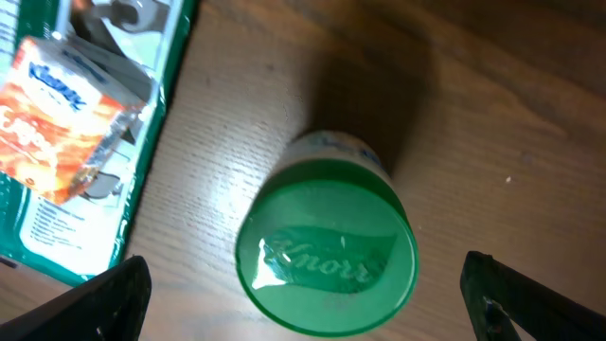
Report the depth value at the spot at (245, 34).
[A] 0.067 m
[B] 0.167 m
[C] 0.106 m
B
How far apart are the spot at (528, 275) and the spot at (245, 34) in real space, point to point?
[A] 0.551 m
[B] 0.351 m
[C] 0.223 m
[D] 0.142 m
C
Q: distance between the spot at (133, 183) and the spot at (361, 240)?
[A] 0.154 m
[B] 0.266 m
A
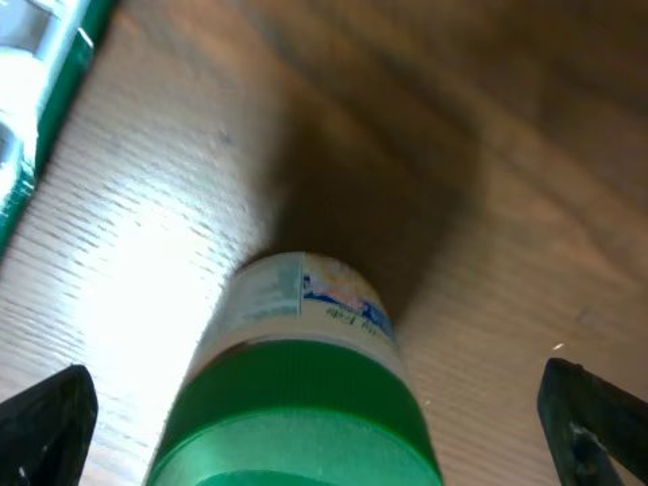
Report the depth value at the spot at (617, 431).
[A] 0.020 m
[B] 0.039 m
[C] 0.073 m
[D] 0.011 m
C
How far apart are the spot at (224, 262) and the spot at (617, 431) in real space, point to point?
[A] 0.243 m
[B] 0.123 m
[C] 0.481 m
B
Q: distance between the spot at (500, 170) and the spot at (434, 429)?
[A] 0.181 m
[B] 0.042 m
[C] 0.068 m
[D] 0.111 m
D
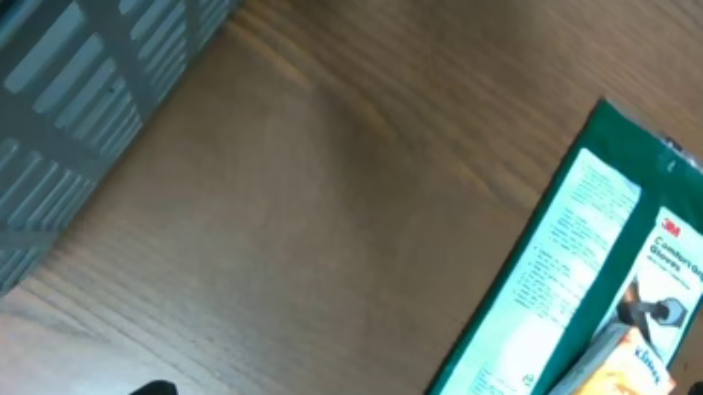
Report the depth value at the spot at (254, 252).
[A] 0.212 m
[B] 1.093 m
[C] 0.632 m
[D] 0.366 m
D
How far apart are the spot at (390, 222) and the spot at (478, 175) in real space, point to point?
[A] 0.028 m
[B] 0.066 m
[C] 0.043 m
B
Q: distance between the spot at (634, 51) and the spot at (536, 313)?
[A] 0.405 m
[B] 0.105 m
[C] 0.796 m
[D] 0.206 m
D
